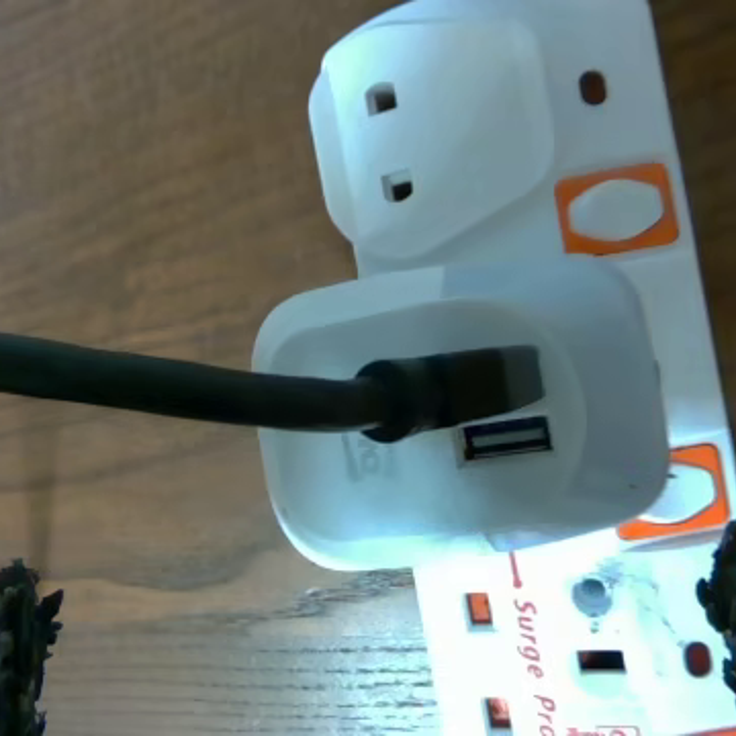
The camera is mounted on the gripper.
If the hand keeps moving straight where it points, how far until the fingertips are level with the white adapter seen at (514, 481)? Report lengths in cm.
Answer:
approx. 1.2 cm
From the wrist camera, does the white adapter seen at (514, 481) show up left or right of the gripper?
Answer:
right
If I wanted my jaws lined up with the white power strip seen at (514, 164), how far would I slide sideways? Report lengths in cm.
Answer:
3.1 cm to the right
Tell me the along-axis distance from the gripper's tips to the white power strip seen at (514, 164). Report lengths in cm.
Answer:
approx. 5.9 cm
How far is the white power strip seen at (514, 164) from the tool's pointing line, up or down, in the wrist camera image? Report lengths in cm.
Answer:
5.4 cm up
